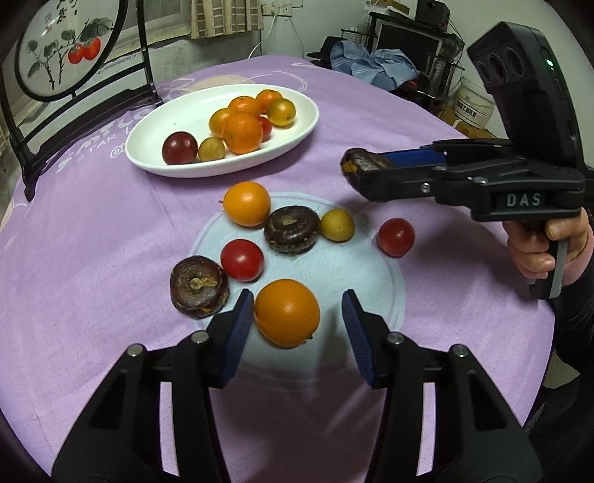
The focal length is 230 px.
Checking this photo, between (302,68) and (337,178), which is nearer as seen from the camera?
(337,178)

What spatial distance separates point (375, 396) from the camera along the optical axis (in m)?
0.111

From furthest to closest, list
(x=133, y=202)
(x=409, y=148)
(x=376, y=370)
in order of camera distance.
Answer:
1. (x=409, y=148)
2. (x=133, y=202)
3. (x=376, y=370)

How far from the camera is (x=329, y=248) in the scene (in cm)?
17.7

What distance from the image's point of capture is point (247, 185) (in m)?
0.173

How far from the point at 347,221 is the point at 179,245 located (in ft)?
0.447

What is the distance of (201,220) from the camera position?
0.607 feet

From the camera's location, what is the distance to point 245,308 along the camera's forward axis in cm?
10.3

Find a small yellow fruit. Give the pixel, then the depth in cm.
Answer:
(337,224), 16.7 cm

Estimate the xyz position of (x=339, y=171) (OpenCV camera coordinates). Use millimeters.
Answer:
(45, -69, 235)

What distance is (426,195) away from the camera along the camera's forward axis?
0.107 m

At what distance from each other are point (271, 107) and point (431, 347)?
0.301m

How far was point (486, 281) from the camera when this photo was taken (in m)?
0.158

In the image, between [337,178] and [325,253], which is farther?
[337,178]

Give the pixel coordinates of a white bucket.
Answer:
(475,104)

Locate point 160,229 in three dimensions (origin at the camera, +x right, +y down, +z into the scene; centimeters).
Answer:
(-12.0, -0.6, 17.6)

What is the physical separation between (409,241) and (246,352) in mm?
142

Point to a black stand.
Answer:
[67, 48]

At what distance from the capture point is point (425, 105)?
0.853 m

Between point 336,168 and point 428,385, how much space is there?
0.220 meters

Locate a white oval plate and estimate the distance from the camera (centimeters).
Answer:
[148, 148], 23.6 centimeters

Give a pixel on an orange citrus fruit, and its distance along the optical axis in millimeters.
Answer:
[286,312], 113 millimeters
